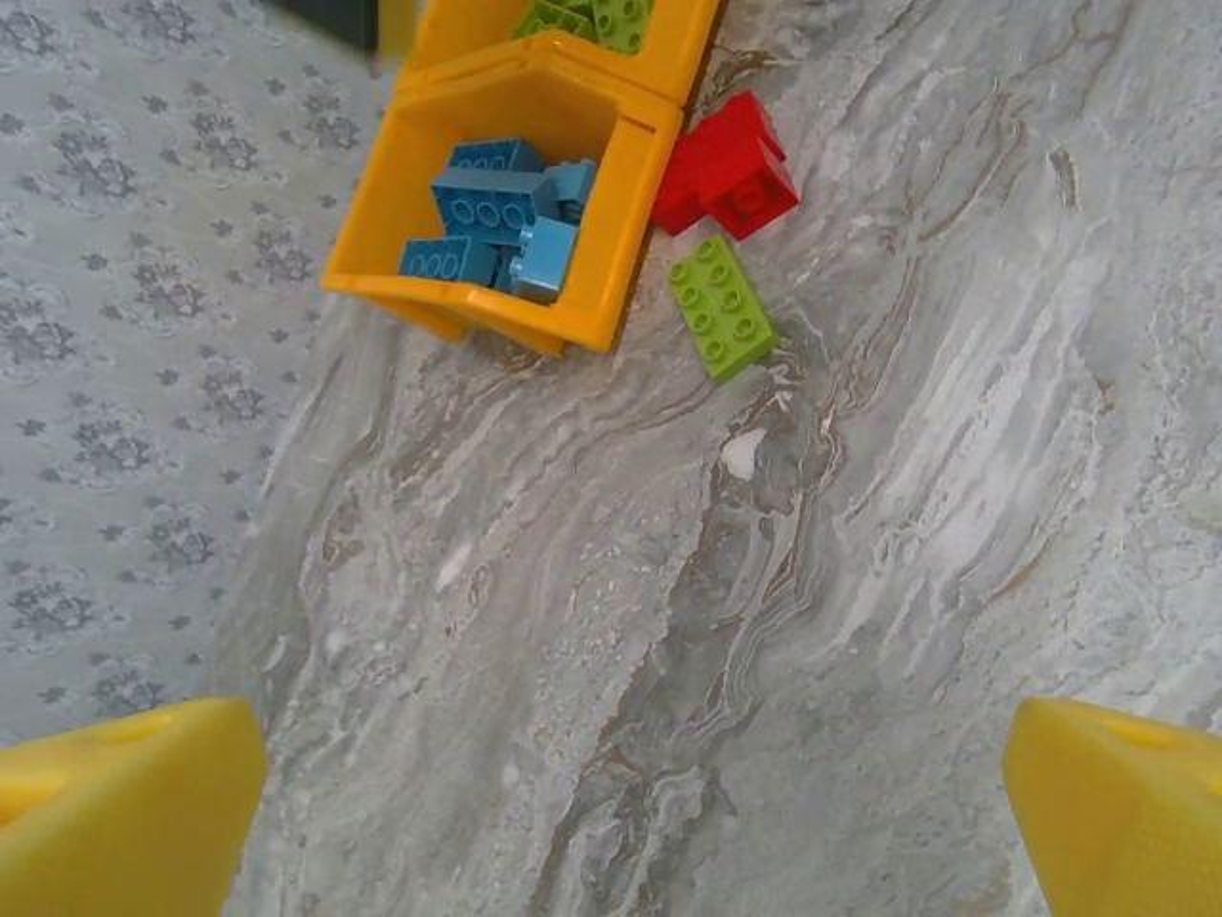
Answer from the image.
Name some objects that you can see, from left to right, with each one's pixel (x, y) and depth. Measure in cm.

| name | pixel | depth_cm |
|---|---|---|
| blue toy brick | [447, 258] | 39.5 |
| orange plastic bin | [453, 37] | 43.1 |
| blue toy brick | [491, 207] | 37.7 |
| blue toy brick | [506, 153] | 40.2 |
| blue toy brick | [539, 274] | 33.3 |
| orange plastic bin | [568, 107] | 35.8 |
| blue toy brick | [573, 182] | 36.7 |
| red toy brick | [676, 207] | 34.8 |
| green toy brick | [730, 327] | 31.6 |
| red toy brick | [743, 113] | 32.9 |
| red toy brick | [745, 188] | 31.3 |

